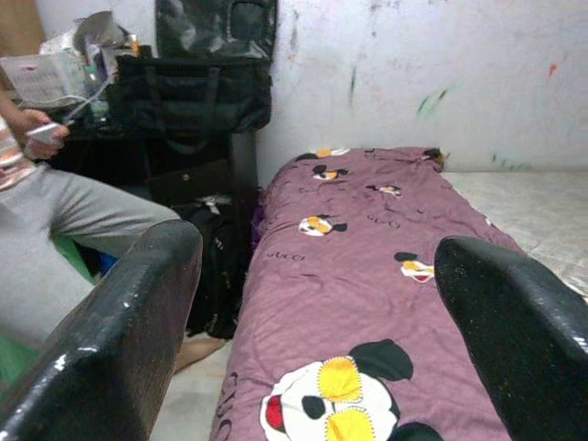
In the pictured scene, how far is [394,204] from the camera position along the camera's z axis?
3.705 feet

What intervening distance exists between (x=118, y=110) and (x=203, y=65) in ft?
1.033

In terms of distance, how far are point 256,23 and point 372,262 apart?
0.981 meters

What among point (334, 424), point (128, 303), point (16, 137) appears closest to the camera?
point (128, 303)

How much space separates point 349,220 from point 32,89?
1120 mm

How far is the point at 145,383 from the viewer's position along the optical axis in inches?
2.67

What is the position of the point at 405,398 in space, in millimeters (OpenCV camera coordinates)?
(150, 245, 514)

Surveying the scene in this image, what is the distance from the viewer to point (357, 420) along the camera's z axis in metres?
0.488

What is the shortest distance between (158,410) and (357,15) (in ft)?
4.861

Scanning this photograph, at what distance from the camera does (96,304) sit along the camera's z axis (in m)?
0.062

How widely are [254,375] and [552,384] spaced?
56.4cm

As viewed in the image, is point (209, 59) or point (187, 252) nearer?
point (187, 252)

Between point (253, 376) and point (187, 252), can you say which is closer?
point (187, 252)

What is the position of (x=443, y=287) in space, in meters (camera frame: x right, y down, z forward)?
(0.039, 0.018, 0.100)

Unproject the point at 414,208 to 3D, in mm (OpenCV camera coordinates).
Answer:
(347, -37, 1101)

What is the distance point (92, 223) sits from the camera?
85.9cm

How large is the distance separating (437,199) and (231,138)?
0.663m

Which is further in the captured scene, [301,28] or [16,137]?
[301,28]

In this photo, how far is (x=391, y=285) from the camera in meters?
0.772

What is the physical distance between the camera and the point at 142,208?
0.934 meters

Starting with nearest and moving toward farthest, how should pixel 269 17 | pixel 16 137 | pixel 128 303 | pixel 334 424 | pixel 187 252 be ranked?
pixel 128 303 < pixel 187 252 < pixel 334 424 < pixel 16 137 < pixel 269 17

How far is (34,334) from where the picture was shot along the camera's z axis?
599mm

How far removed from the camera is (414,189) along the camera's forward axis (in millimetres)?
1234
